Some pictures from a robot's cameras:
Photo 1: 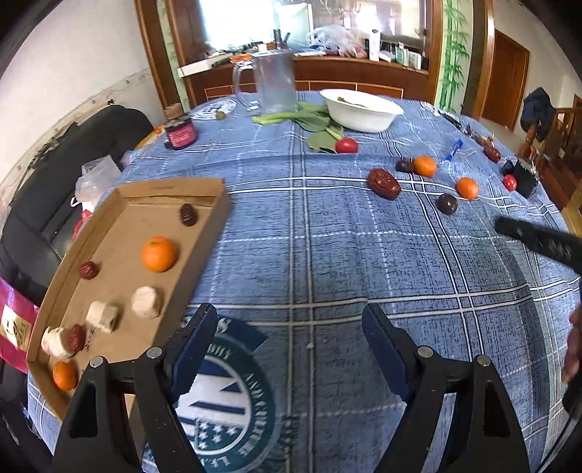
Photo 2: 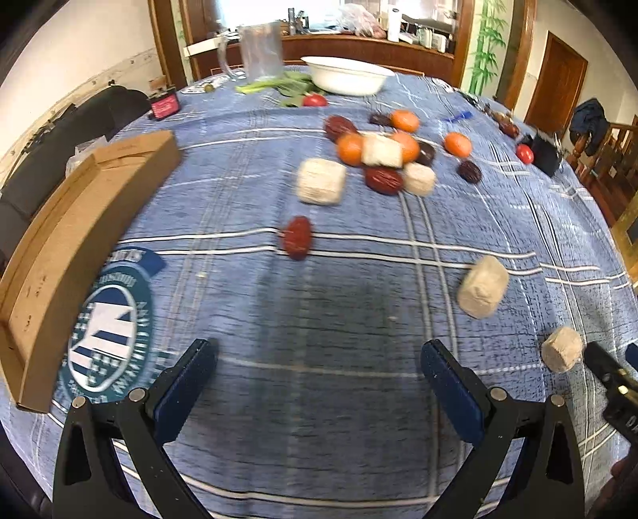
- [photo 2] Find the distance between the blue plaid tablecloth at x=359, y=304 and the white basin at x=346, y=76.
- Around 333 mm.
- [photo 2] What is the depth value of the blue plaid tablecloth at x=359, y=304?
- Depth: 134 mm.
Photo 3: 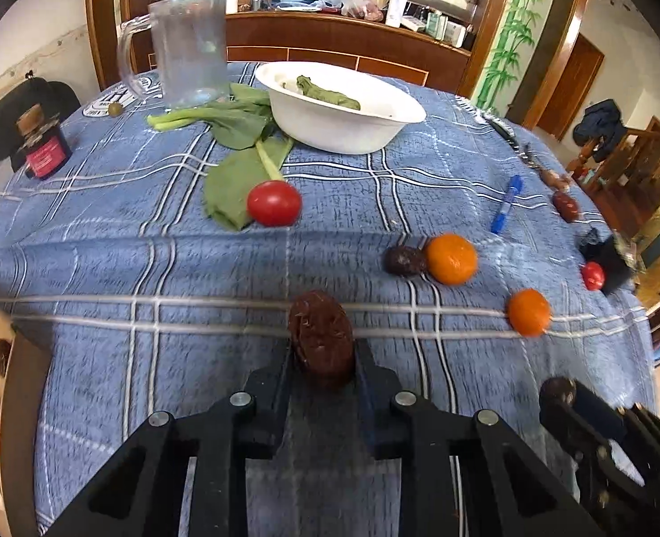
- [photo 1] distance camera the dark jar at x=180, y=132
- The depth is 348 mm.
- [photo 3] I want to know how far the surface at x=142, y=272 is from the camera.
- That's 136 mm.
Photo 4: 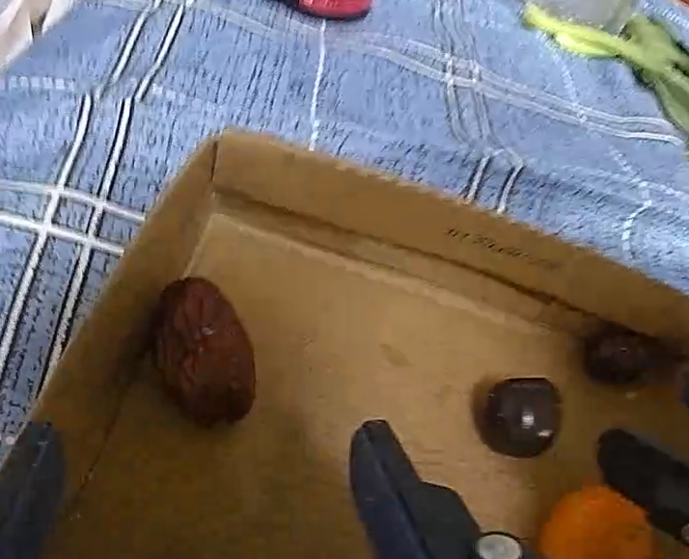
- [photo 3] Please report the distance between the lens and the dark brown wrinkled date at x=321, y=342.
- It's about 109 mm away.
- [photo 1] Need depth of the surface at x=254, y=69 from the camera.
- About 322 mm from the camera.
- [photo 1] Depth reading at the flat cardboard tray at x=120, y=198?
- Roughly 266 mm.
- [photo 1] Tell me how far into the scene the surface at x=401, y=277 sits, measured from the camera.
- 179 mm, roughly.
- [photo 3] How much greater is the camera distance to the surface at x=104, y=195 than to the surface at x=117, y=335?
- 52 mm farther.
